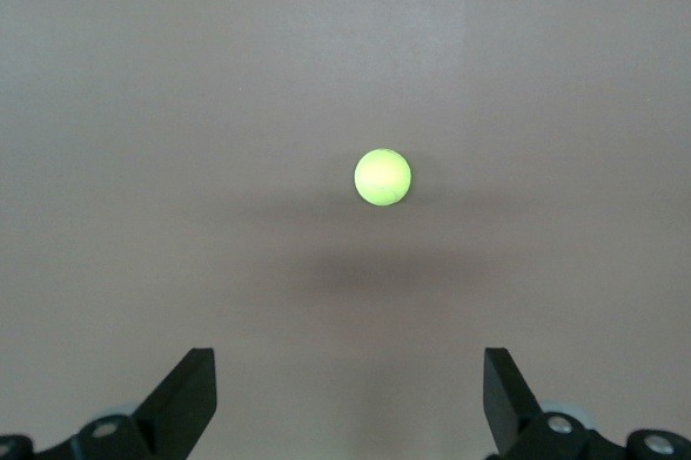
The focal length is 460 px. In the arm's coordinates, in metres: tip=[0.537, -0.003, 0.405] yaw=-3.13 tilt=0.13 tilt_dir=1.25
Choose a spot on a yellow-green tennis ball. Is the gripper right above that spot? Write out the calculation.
Yellow-green tennis ball: pixel (382, 171)
Spot straight below the gripper: (384, 172)
Offset right in the picture ≈ -0.002 m
Offset up in the picture ≈ 0.001 m
Picture right, in the arm's axes = (cos(yaw), sin(yaw)) = (cos(-3.13), sin(-3.13)) = (-1.000, -0.012)
Picture up, in the arm's axes = (-sin(yaw), cos(yaw)) = (0.012, -1.000)
Move = offset right × picture right + offset up × picture up = -0.002 × (-1.000, -0.012) + 0.001 × (0.012, -1.000) = (0.002, -0.001) m
Goal = tip + move = (0.537, -0.003) + (0.002, -0.001) = (0.539, -0.004) m
Length of the move = √(0.002² + (-0.001)²) = 0.002 m
Lined up (within 0.02 m)? 0.002 < 0.02, so yes
